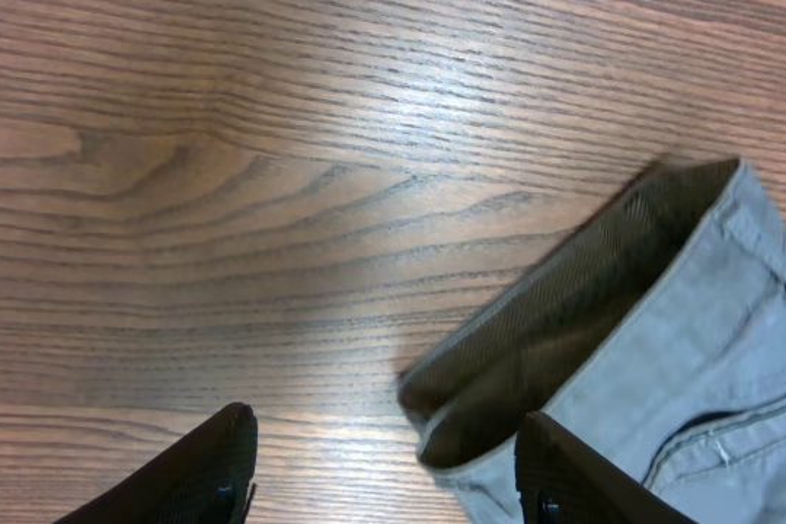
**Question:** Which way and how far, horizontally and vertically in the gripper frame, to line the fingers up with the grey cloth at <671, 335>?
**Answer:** right by 13.5cm, then down by 5.8cm

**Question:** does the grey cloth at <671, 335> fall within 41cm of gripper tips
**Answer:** yes

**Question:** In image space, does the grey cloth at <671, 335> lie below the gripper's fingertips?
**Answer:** no

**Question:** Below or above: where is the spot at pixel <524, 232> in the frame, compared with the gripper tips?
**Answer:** above

